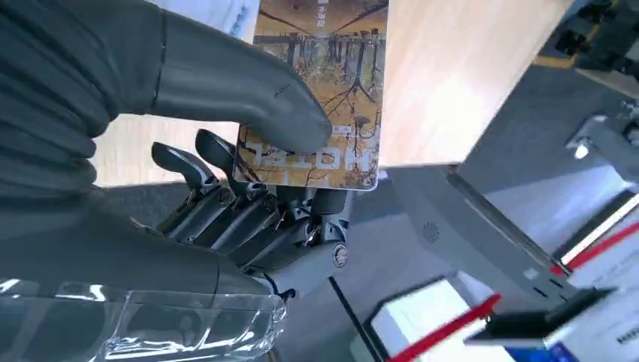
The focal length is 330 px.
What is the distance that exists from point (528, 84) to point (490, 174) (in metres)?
0.808

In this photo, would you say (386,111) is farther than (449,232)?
No

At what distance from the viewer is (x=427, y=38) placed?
0.359 meters

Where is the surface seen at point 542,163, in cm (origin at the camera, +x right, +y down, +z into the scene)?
(202.6, -18.9, 293.3)

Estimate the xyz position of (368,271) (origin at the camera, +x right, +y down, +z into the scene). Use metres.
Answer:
(0.410, 0.736, 2.731)

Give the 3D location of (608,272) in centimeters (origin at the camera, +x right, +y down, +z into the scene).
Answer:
(527.0, 161.7, 588.8)

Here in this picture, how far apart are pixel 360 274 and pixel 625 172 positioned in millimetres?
2285

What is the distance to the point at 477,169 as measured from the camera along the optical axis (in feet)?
7.810

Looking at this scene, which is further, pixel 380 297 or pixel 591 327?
pixel 591 327

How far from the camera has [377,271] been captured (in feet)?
9.233

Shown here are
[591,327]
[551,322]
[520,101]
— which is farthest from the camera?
[591,327]

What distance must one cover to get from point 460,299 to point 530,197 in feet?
4.455

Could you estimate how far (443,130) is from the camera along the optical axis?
1.607ft

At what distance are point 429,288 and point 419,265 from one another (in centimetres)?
62.5

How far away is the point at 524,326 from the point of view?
3.315ft

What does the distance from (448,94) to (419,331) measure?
331.9 cm

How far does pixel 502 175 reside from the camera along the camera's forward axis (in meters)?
2.676

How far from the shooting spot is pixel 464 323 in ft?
4.095

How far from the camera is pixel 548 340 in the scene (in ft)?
2.927

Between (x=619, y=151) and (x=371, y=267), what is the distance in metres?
2.221

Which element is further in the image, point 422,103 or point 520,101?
point 520,101

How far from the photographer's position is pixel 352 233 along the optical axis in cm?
216.8

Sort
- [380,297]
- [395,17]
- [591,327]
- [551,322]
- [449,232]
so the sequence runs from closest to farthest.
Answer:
[395,17]
[551,322]
[449,232]
[380,297]
[591,327]
